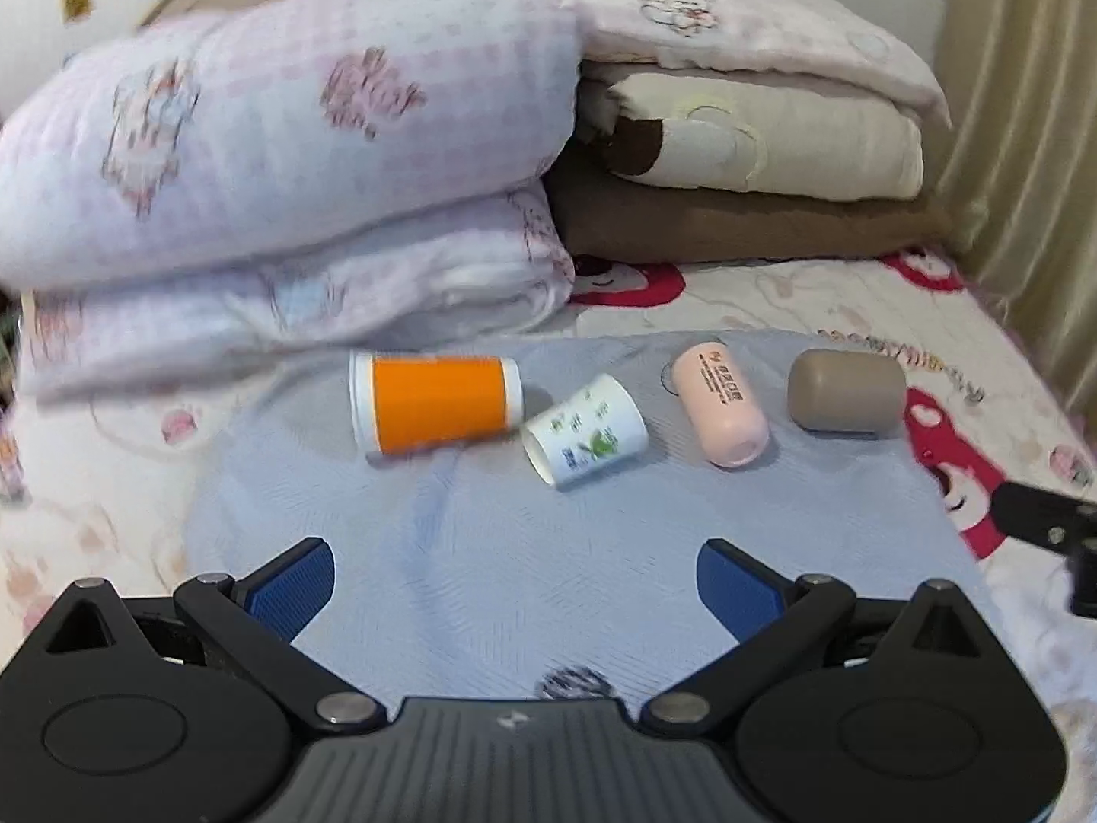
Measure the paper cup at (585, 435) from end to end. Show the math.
Actual size ≈ 9.3 cm
Opposite edges: (535, 467), (635, 405)
Apparent size = √((635 - 535)² + (467 - 405)²) = 118 px
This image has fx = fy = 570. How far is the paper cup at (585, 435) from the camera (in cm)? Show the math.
Depth = focal length · actual size / apparent size = 570 · 9.3 / 118 = 44.9 cm
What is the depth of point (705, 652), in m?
0.354
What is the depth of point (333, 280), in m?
0.522
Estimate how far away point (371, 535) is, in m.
0.421
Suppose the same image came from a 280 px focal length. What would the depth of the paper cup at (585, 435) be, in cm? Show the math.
Depth = focal length · actual size / apparent size = 280 · 9.3 / 118 = 22.1 cm
